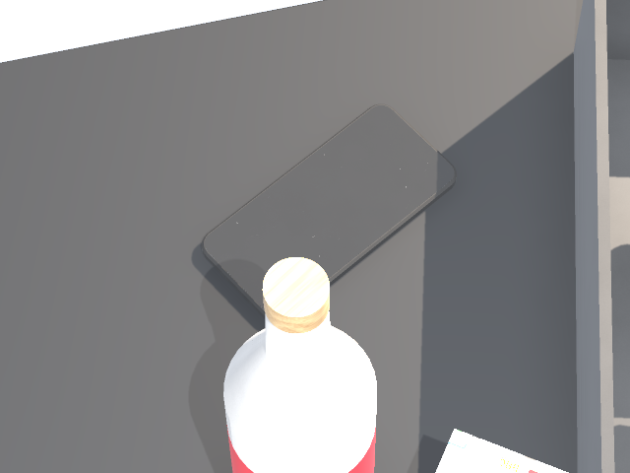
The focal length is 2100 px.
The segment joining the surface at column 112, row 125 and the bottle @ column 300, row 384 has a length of 1.3 feet.
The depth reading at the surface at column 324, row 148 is 4.3 feet.
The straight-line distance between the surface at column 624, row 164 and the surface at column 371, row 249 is 0.6 feet.
